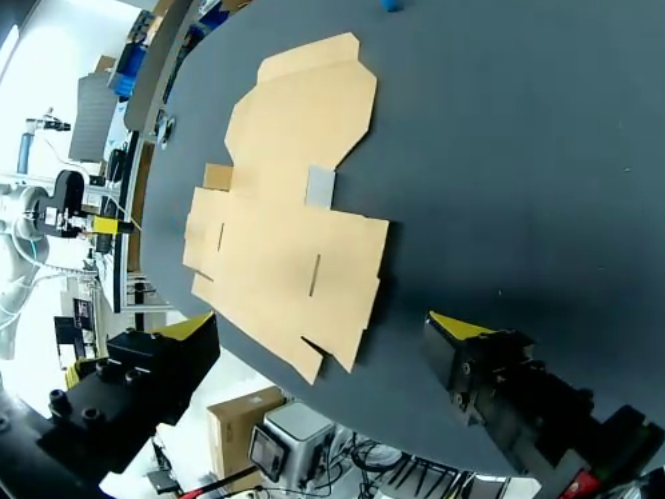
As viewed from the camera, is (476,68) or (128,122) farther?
(128,122)

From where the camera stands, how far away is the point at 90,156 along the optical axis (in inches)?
75.66

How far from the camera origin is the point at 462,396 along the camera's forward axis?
68mm

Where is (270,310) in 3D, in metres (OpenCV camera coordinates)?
(-0.074, 0.074, 0.328)

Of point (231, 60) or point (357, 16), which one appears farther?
point (231, 60)

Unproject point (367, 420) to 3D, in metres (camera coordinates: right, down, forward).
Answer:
(0.036, 0.172, 0.242)

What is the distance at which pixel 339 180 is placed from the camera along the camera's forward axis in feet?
0.903

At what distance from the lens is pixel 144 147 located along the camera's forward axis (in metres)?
1.245

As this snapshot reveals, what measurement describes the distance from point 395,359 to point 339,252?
0.373 ft

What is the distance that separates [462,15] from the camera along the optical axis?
0.187 meters

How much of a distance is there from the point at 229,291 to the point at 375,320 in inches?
9.16

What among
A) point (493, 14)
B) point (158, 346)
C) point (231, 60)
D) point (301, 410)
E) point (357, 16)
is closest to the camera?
point (158, 346)

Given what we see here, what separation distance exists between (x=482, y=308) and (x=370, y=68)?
0.846 feet

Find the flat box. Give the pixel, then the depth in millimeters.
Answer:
[289, 208], 317 millimeters

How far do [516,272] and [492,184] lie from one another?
70 mm

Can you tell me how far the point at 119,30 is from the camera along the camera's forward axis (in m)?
1.743

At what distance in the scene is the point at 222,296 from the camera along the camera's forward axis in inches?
15.49

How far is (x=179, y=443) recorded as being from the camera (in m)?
2.418
